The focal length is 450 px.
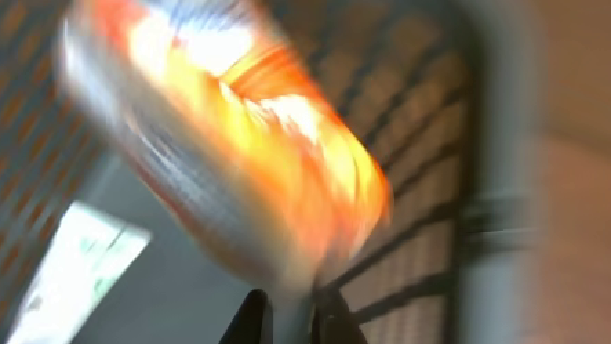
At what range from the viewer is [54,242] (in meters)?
0.360

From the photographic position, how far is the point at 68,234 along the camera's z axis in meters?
0.367

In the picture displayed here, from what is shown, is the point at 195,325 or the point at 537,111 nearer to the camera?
the point at 195,325

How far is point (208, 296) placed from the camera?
0.390 meters

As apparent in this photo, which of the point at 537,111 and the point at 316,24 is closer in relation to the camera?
the point at 316,24

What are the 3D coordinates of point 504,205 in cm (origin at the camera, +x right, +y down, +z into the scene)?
(7.7, 1.3, 17.7)

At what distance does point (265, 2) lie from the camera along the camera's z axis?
0.277 m

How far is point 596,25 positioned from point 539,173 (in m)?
0.185

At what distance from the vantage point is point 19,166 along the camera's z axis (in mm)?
309

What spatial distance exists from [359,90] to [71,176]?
0.255 meters

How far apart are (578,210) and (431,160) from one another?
396mm

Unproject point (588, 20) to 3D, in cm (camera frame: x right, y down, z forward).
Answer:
(27.6, -14.8, 44.1)

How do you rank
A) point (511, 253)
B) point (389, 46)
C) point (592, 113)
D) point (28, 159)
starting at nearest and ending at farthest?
point (511, 253) < point (389, 46) < point (28, 159) < point (592, 113)

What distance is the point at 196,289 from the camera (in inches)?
15.35

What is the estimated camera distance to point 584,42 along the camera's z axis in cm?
46.2

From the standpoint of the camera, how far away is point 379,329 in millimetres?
225

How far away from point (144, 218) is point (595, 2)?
46.7 centimetres

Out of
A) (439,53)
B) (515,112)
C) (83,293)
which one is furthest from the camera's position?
(83,293)

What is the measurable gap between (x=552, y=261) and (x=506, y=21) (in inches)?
14.70

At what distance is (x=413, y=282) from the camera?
212 mm

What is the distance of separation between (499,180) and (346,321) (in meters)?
0.126

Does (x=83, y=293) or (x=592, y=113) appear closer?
(x=83, y=293)

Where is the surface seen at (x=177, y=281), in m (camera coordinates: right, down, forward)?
(-0.112, 0.095, 0.390)
